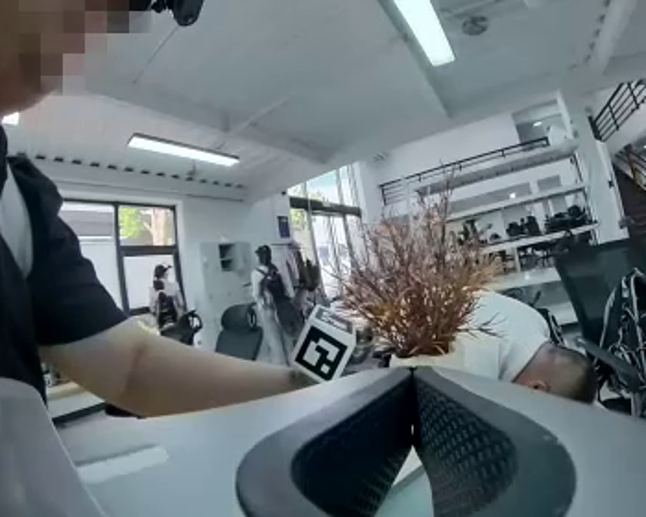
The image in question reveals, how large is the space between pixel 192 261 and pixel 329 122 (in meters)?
2.753

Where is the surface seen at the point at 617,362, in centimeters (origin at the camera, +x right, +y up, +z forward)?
(86.1, -36.2, 52.1)

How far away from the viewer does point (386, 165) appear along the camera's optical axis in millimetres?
5369

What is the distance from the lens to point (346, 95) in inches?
105.08

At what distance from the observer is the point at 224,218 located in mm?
4880

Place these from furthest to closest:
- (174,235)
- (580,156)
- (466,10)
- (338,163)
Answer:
(174,235) > (338,163) > (580,156) > (466,10)

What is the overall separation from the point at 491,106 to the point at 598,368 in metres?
3.143

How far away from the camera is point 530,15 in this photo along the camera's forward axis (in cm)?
136.0

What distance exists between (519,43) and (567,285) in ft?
8.207

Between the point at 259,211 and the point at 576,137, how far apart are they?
5.136 metres

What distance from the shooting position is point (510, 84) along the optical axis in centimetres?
238.9

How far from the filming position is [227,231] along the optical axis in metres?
4.895

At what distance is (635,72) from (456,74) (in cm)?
227.5

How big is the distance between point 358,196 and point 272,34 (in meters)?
3.811

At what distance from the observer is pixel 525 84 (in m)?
2.282

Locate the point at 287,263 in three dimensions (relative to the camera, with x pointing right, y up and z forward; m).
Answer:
(-0.663, -0.086, 5.290)

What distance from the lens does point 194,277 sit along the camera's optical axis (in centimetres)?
418.4

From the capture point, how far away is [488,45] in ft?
5.956

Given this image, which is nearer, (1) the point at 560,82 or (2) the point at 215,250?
(1) the point at 560,82

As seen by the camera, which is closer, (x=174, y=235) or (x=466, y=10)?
(x=466, y=10)

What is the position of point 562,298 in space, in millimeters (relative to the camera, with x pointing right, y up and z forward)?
(2608, -522, 2344)

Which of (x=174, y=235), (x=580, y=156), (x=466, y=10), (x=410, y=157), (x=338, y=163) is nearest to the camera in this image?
(x=466, y=10)

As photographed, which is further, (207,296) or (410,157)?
(410,157)
